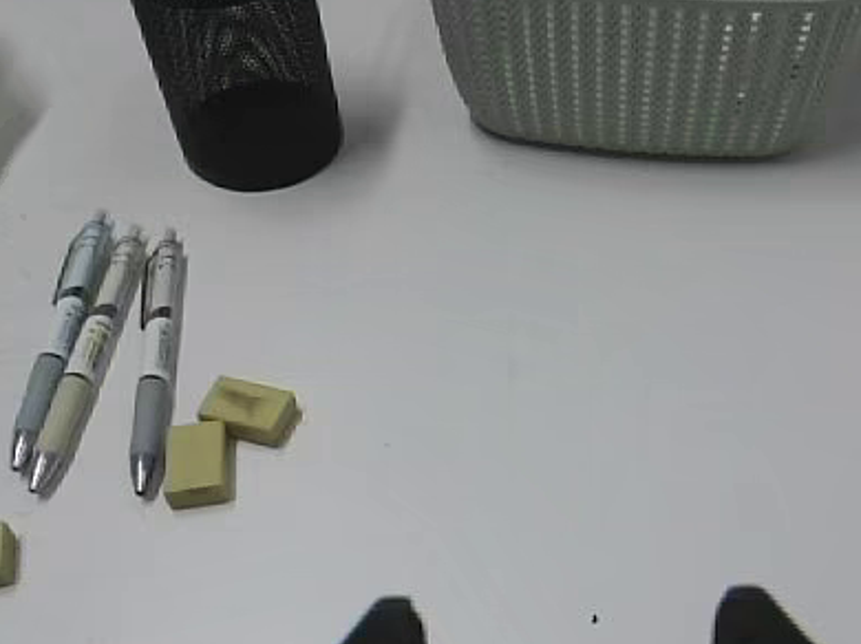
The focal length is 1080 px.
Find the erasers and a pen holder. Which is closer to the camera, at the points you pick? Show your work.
Erasers: at (199, 464), depth ≈ 38.2 cm
Pen holder: at (237, 67), depth ≈ 44.9 cm
Comparison: 38.2 < 44.9
Closer to the camera: erasers
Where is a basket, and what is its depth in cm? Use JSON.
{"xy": [647, 58], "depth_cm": 45.2}
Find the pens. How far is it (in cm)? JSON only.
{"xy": [93, 362], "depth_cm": 42.2}
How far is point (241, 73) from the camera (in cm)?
45.1
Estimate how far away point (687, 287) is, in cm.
45.0
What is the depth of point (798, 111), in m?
0.474
